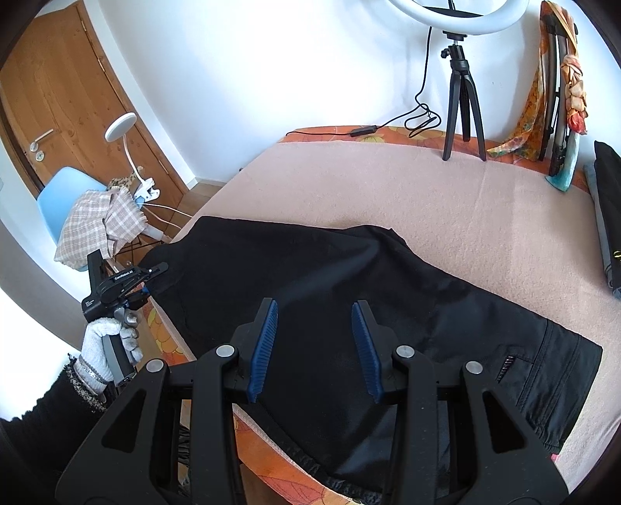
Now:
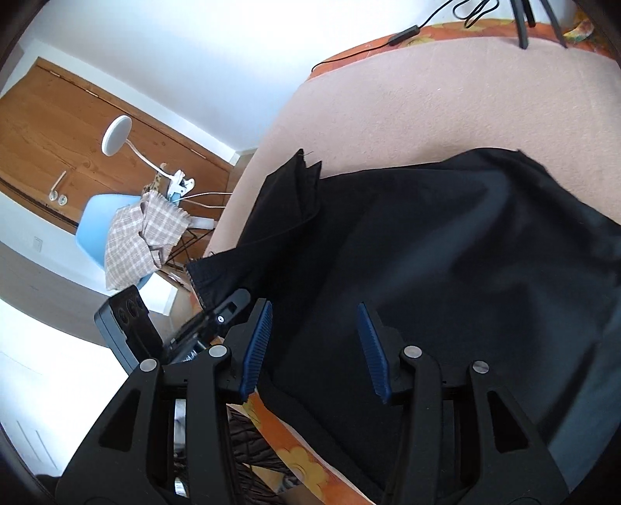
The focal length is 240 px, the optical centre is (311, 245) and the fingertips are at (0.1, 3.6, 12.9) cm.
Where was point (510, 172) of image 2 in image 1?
[381, 240]
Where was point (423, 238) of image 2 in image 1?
[319, 270]
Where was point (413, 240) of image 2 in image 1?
[314, 270]
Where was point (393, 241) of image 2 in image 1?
[302, 269]
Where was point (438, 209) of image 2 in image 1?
[330, 255]
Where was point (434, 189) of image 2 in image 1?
[333, 244]
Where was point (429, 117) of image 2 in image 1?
[351, 201]
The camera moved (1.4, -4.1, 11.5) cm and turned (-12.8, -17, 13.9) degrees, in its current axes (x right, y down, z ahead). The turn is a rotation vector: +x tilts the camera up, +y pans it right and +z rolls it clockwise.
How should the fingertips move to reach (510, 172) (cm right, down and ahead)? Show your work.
Match in image 1: (381, 240)
Lens distortion: too large to triangulate
Depth by eye: about 11.4 cm
Right of the camera: about 13.4 cm
Down from the camera: about -4.9 cm
Offset = (right, down, depth) - fingertips = (13.4, -4.9, 11.4) - (0.1, 3.6, 12.9) = (13.3, -8.5, -1.5) cm
Between the fingers? no
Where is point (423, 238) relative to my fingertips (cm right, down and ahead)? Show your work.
Match in image 1: (319, 270)
Lens distortion: small
Without the rotation = (319, 270) rotated by (12.8, 17, -13.9) degrees = (392, 204)
Parallax in y = 204 - 238 = -34 px
Pixels from centre = 204 - 245 = -41 px
Depth = (focal length * move down - pixels from centre * move ahead) / parallax = (240 * (-4.1) - (-41) * 11.5) / (-34) = (-984 - (-471.5)) / (-34) = -512.5 / (-34) = 15.1 cm
Right of the camera: about 7.6 cm
Down from the camera: about -0.5 cm
Offset = (right, down, depth) - fingertips = (7.6, -0.5, 15.1) - (0.1, 3.6, 12.9) = (7.5, -4.1, 2.2) cm
Between the fingers? no
